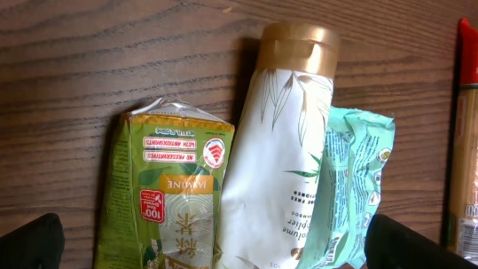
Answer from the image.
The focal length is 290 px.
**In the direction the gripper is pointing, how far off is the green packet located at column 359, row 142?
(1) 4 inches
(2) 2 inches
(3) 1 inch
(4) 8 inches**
1

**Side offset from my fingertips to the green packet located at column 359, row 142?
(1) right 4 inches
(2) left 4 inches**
1

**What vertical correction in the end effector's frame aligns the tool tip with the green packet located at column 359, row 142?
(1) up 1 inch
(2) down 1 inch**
2

